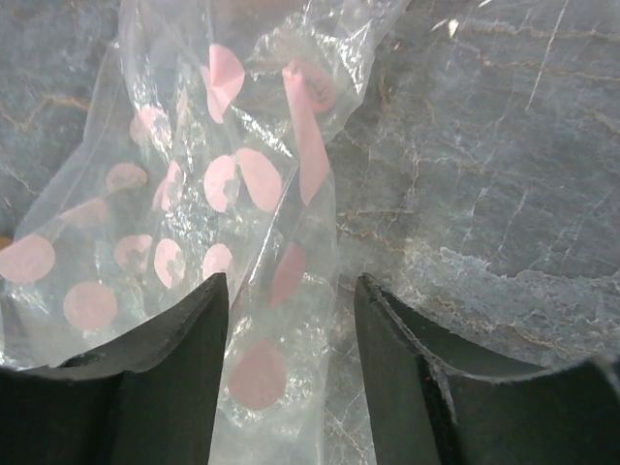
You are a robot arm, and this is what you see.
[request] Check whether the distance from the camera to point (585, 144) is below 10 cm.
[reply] No.
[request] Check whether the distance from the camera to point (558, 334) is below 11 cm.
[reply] No.
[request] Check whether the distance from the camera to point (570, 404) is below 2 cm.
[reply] No.
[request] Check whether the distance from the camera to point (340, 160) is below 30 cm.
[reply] Yes.
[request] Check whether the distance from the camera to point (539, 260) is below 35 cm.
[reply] Yes.
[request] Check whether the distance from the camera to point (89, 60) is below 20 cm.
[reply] No.
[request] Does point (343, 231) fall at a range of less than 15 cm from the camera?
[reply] No.
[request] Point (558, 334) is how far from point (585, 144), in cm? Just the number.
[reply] 7.2
